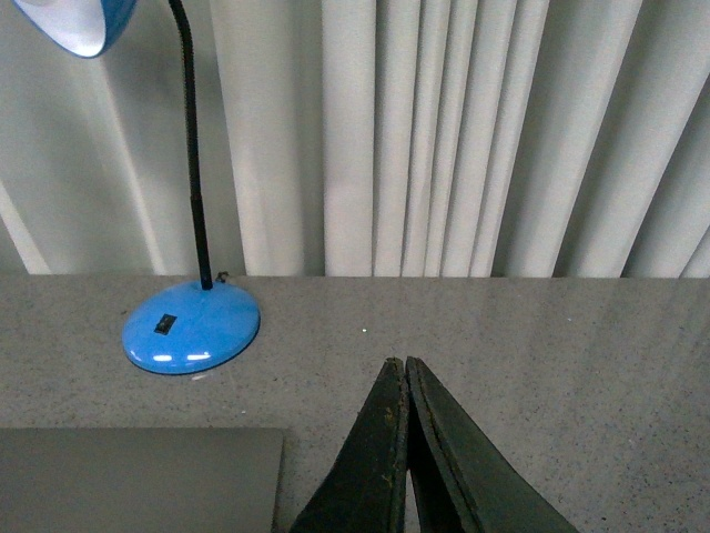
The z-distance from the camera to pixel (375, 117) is 17.6 inches.
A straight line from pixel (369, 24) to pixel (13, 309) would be 19.5 inches long.
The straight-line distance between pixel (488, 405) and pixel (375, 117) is 11.8 inches.
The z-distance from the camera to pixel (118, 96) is 17.1 inches.
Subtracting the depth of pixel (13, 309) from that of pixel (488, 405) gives -4.2 inches.
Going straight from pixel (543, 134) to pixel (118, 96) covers 17.6 inches.
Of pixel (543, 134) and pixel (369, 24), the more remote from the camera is pixel (543, 134).
